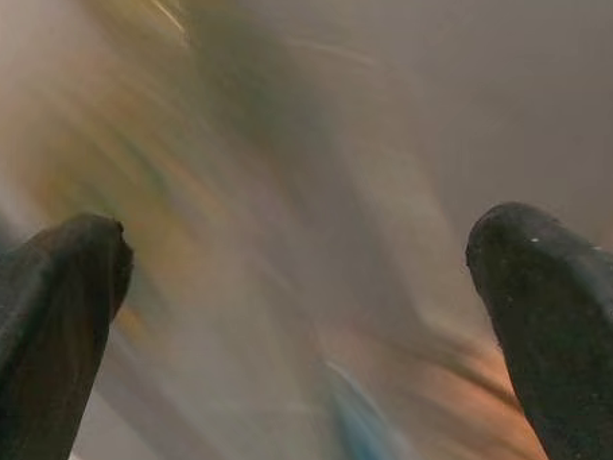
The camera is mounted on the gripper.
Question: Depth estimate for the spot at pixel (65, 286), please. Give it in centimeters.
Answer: 7.3 cm, roughly.

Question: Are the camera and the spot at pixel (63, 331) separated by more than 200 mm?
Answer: No

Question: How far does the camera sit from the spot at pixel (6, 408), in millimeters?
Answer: 60 mm or so.

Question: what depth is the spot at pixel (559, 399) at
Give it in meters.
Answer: 0.081 m, roughly.

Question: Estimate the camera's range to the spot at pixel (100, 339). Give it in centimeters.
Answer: Its depth is about 9.0 cm.

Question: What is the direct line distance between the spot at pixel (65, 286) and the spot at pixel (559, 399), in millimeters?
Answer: Best guess: 70 mm.

